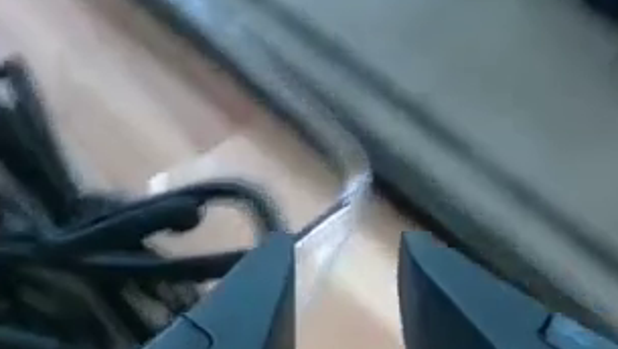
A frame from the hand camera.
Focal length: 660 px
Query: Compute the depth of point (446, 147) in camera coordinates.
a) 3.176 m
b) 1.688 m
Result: b)
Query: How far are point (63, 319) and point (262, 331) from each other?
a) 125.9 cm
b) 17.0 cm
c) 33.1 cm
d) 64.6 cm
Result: b)
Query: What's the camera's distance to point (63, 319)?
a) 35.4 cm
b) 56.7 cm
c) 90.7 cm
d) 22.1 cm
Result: d)
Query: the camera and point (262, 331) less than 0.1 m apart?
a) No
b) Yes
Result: b)
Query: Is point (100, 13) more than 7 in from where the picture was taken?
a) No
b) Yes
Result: b)
